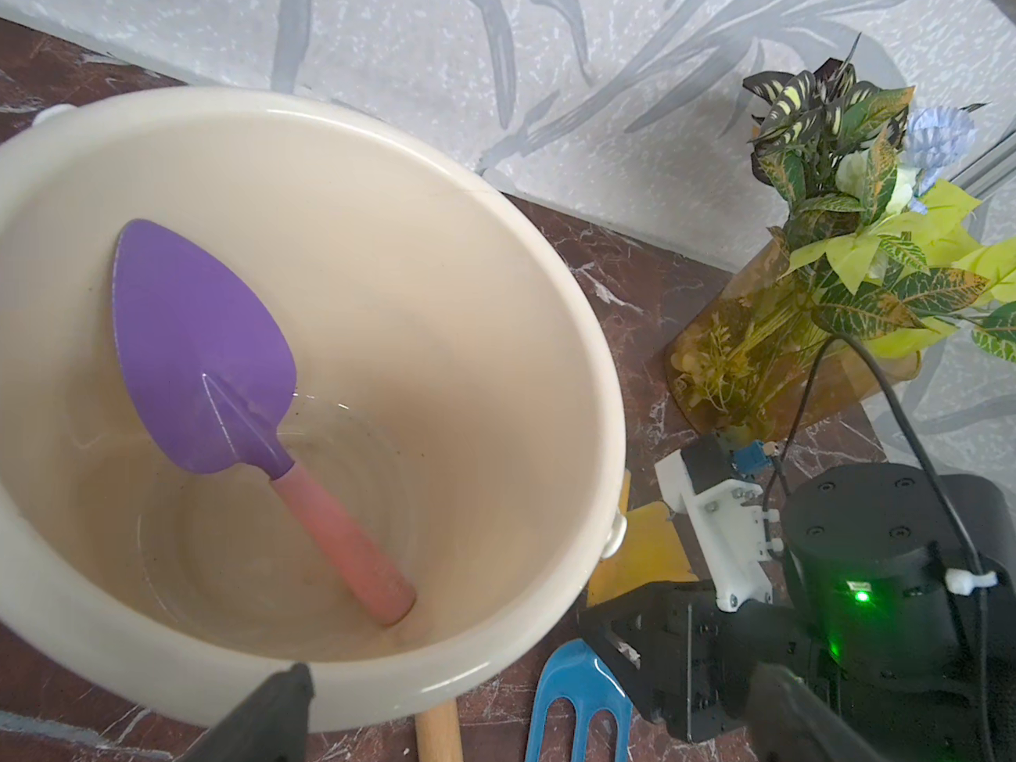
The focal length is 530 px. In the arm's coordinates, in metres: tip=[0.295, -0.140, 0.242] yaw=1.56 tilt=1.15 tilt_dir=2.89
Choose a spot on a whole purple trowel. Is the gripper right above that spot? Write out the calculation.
Whole purple trowel: at (206, 354)
Spot straight below the gripper: (425, 726)
Gap right in the image ≈ -0.088 m
Gap up in the image ≈ 0.129 m
Image right, in the arm's axes = (cos(yaw), sin(yaw)) = (cos(1.56), sin(1.56)) = (0.011, 1.000)
Image up, in the arm's axes = (-sin(yaw), cos(yaw)) = (-1.000, 0.011)
Move = gap right × image right + gap up × image up = -0.088 × (0.011, 1.000) + 0.129 × (-1.000, 0.011) = (-0.130, -0.087) m
Goal = tip + move = (0.295, -0.140) + (-0.130, -0.087) = (0.165, -0.227) m
Distance to move = √((-0.130)² + (-0.087)²) = 0.156 m
Lined up (within 0.02 m)? 0.156 ≥ 0.02, so no
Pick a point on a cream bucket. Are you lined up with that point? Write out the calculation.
Cream bucket: at (267, 107)
Spot straight below the gripper: (425, 726)
Gap right in the image ≈ -0.090 m
Gap up in the image ≈ 0.190 m
Image right, in the arm's axes = (cos(yaw), sin(yaw)) = (cos(1.56), sin(1.56)) = (0.011, 1.000)
Image up, in the arm's axes = (-sin(yaw), cos(yaw)) = (-1.000, 0.011)
Move = gap right × image right + gap up × image up = -0.090 × (0.011, 1.000) + 0.190 × (-1.000, 0.011) = (-0.191, -0.088) m
Goal = tip + move = (0.295, -0.140) + (-0.191, -0.088) = (0.104, -0.228) m
Distance to move = √((-0.191)² + (-0.088)²) = 0.210 m
Lined up (within 0.02 m)? 0.210 ≥ 0.02, so no
